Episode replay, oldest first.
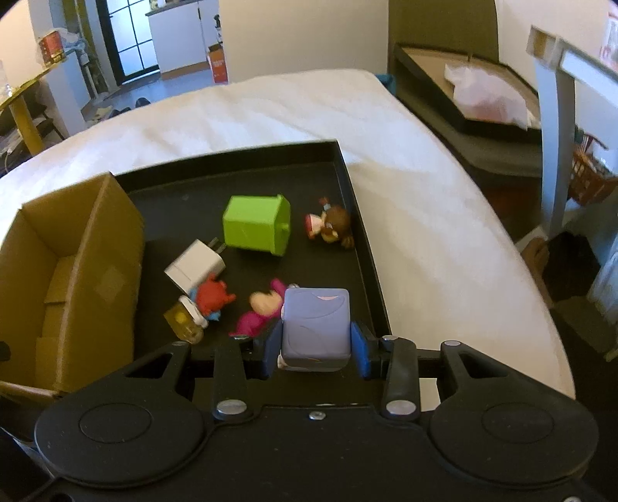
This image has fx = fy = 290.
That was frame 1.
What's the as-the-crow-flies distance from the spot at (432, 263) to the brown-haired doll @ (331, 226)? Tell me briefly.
Estimated: 101 mm.
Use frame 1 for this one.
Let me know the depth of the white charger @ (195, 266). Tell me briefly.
239 mm or so.
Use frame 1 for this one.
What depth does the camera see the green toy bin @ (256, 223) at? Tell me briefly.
About 232 mm from the camera.
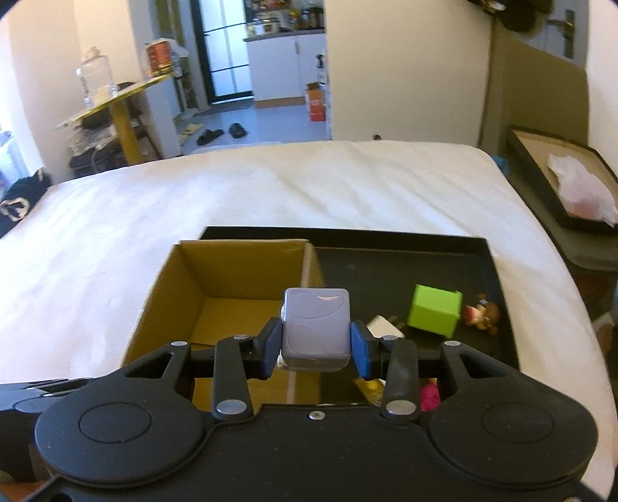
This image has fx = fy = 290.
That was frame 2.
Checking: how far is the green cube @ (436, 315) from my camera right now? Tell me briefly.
272 mm.
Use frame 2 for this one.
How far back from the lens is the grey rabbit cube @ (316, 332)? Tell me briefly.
Somewhere near 126 mm.
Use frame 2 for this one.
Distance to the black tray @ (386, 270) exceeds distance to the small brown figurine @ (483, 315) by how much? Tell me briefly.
Just about 83 mm.
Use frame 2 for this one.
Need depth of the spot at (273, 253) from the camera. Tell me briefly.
285 mm.
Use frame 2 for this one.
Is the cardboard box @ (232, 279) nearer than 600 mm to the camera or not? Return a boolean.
true
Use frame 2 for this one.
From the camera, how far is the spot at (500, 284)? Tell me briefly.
I'd estimate 300 mm.
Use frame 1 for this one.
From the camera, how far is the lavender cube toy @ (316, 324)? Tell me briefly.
Close to 129 mm.
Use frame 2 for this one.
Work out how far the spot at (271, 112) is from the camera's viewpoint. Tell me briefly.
Close to 2388 mm.
